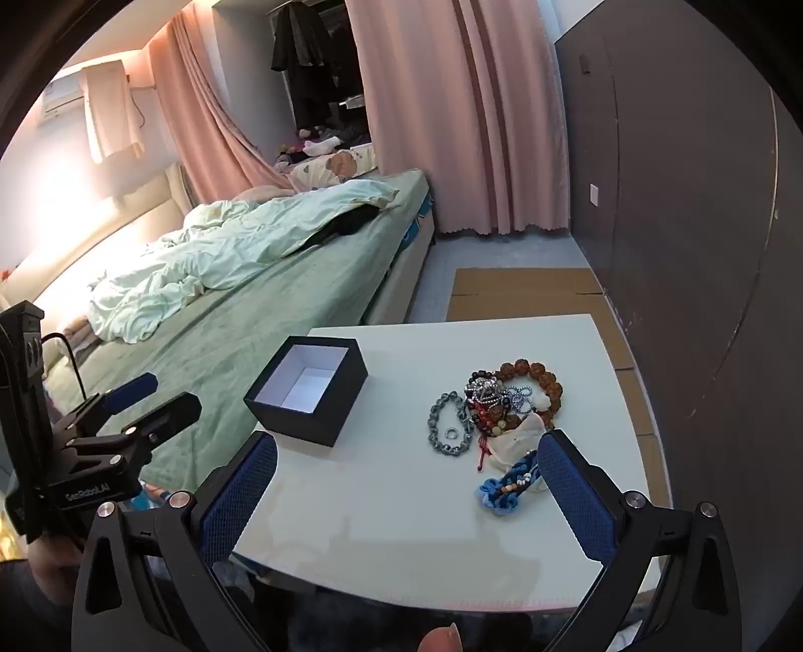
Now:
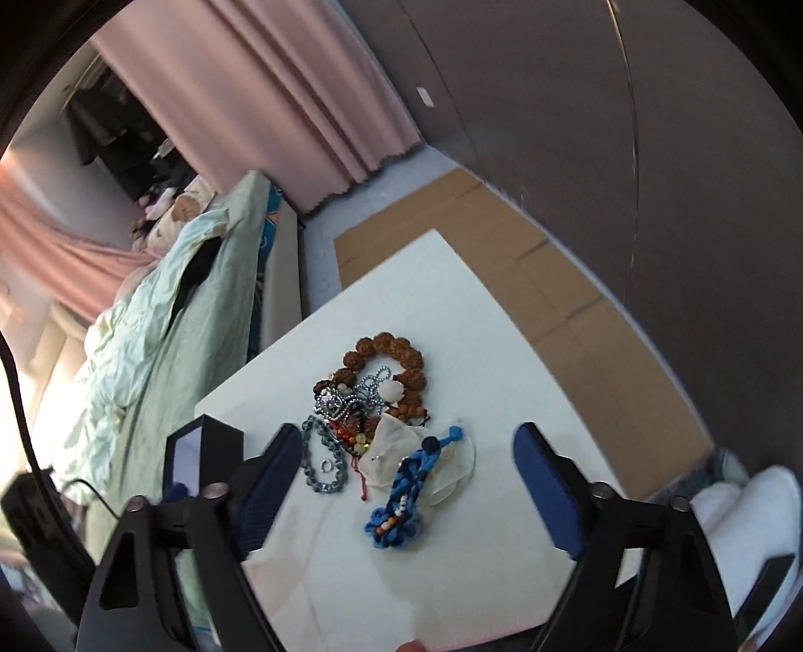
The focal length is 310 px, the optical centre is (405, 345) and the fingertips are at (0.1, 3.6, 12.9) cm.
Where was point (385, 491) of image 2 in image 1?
[501, 468]
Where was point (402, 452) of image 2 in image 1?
[534, 445]
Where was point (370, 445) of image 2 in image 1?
[512, 430]
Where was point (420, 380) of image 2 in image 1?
[557, 406]
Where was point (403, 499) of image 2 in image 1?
[525, 476]
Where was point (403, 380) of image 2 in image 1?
[550, 400]
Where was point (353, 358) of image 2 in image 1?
[510, 369]
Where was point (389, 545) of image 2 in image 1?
[497, 507]
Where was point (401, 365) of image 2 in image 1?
[545, 391]
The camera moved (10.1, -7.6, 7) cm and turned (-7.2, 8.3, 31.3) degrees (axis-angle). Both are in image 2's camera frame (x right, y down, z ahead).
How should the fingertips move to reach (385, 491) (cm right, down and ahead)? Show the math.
Same point in image 1: (501, 468)
Lens distortion: small
Corrected for the turn = (501, 468) rotated by (7.2, -8.3, -31.3) degrees = (489, 372)
Parallax in y = 372 - 491 = -119 px
Pixels from centre = 372 - 345 = 27 px
Depth = (focal length * move down - pixels from centre * move ahead) / parallax = (310 * (-7.6) - 27 * 7) / (-119) = (-2356 - 189) / (-119) = -2545 / (-119) = 21.4 cm
Right of the camera ~ -1.6 cm
Down from the camera ~ 11.0 cm
Offset = (right, down, depth) - fingertips = (-1.6, 11.0, 21.4) - (0.1, 3.6, 12.9) = (-1.7, 7.4, 8.5) cm
Between the fingers? no
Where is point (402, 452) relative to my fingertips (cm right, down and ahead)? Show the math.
Same point in image 1: (534, 445)
Lens distortion: large, but it mostly cancels out here
Corrected for the turn = (534, 445) rotated by (7.2, -8.3, -31.3) degrees = (504, 338)
Parallax in y = 338 - 452 = -114 px
Pixels from centre = 338 - 345 = -7 px
Depth = (focal length * move down - pixels from centre * move ahead) / parallax = (310 * (-7.6) - (-7) * 7) / (-114) = (-2356 - (-49)) / (-114) = -2307 / (-114) = 20.2 cm
Right of the camera ~ -0.2 cm
Down from the camera ~ 7.3 cm
Offset = (right, down, depth) - fingertips = (-0.2, 7.3, 20.2) - (0.1, 3.6, 12.9) = (-0.3, 3.7, 7.3) cm
Between the fingers? no
